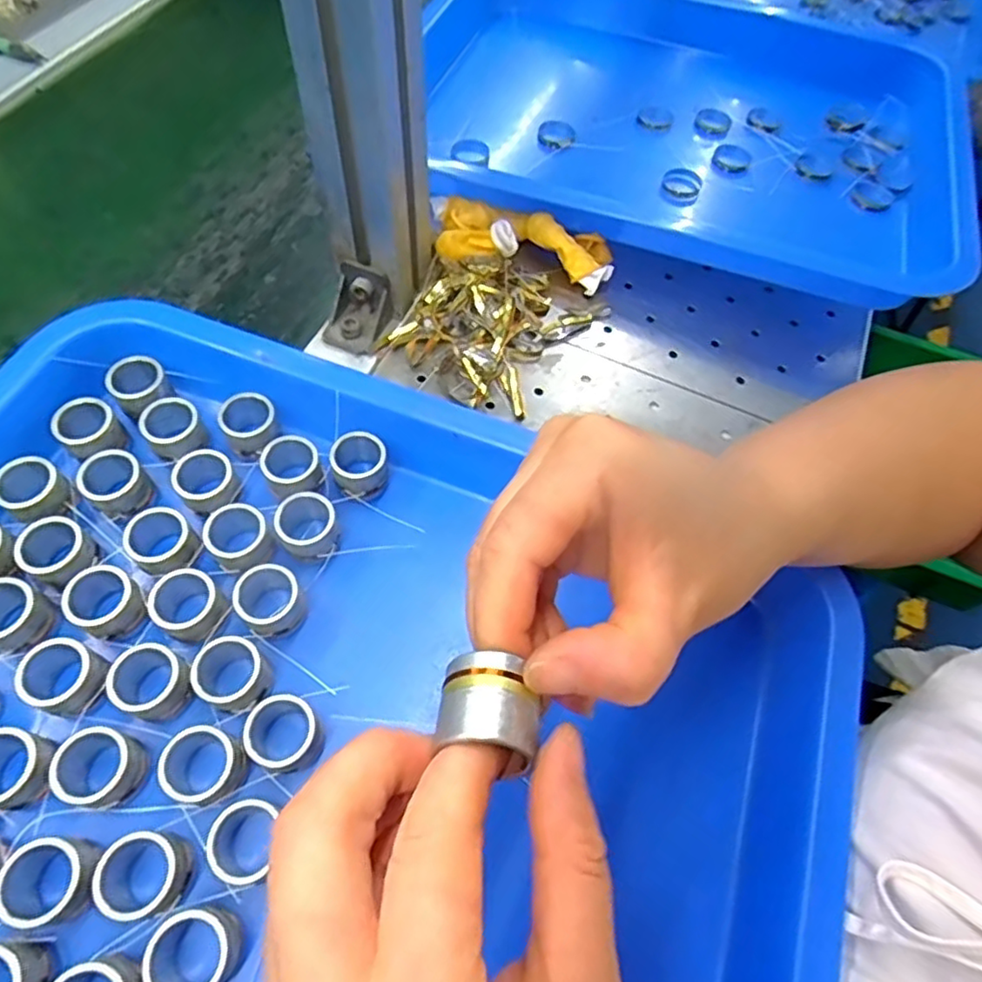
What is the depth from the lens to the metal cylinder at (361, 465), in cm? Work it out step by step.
Edge pixels: (358, 430), (358, 499)
Actual span parallel to the image plane ≈ 3.1 cm
Apparent span = 499 - 430 = 69 px
Focal length ≈ 660 px
Depth = focal length × actual span / apparent span = 660 × 3.1 / 69 = 29.7 cm
